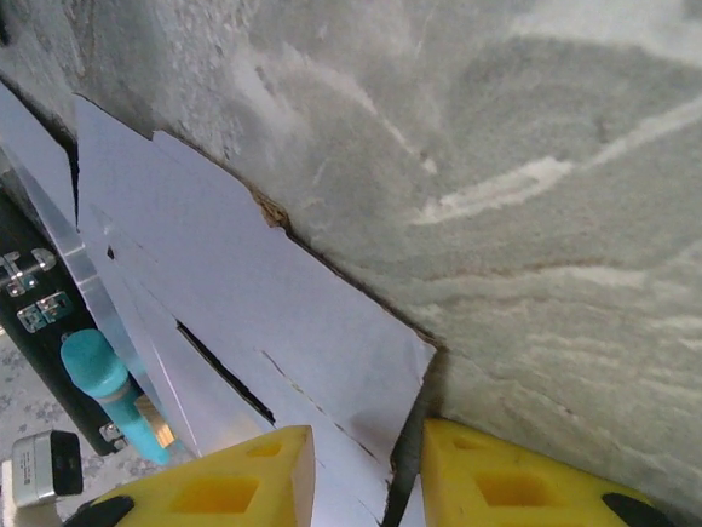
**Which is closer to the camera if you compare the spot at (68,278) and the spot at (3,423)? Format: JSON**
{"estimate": "spot at (68,278)"}

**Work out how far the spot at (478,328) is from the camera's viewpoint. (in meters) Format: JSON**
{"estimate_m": 0.069}

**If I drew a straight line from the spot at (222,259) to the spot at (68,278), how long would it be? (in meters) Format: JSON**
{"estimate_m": 0.397}

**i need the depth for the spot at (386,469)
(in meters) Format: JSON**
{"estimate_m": 0.102}

